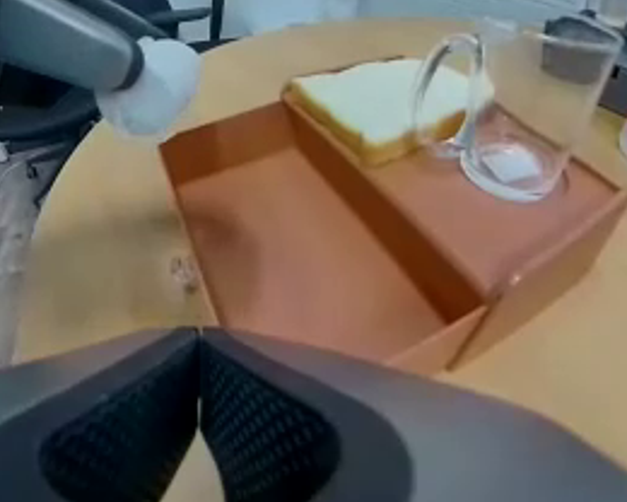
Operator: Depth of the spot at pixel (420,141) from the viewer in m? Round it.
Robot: Around 0.23 m.
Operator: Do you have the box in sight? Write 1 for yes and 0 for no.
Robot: 1
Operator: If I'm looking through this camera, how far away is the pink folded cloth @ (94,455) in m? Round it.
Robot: This photo doesn't show any pink folded cloth.
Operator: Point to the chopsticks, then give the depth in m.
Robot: I don't see the chopsticks anywhere in the frame.
